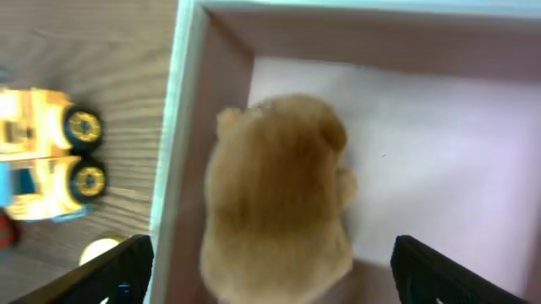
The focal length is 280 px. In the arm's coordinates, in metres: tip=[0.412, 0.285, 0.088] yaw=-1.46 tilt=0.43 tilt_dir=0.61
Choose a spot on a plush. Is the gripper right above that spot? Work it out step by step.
Plush: at (283, 194)
Spot straight below the gripper: (280, 226)
Gap right in the image ≈ 0.001 m
Gap up in the image ≈ 0.015 m
Image right, in the arm's axes = (cos(yaw), sin(yaw)) = (cos(-1.46), sin(-1.46)) = (0.111, -0.994)
Image up, in the arm's axes = (-sin(yaw), cos(yaw)) = (0.994, 0.111)
Move = gap right · image right + gap up · image up = 0.001 · (0.111, -0.994) + 0.015 · (0.994, 0.111) = (0.015, 0.001) m
New position = tip + move = (0.412, 0.285) + (0.015, 0.001) = (0.427, 0.286) m
Distance to move = √(0.015² + 0.001²) = 0.015 m
Lined up (within 0.02 m)? 0.015 < 0.02, so yes
